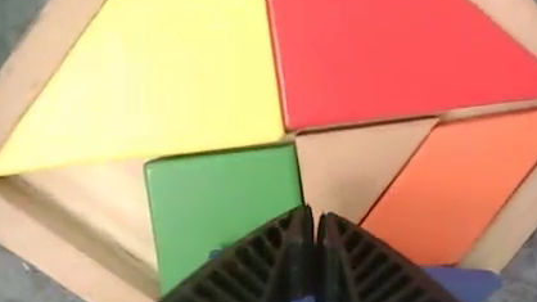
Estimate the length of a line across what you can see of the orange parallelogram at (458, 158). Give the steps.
Physical size: about 2.5 cm
Edge pixels: (428, 135), (507, 197)
Size in pixels = sqrt((507 - 428)^2 + (197 - 135)^2) = 100 px
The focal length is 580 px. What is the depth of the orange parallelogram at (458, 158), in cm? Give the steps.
Distance from the camera = focal length * physical size / size in pixels = 580 * 2.5 / 100 = 14.5 cm
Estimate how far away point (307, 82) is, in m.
0.135
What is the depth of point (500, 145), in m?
0.140
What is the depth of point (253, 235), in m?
0.112
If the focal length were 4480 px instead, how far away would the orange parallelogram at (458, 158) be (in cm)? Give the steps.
Distance from the camera = focal length * physical size / size in pixels = 4480 * 2.5 / 100 = 112.0 cm
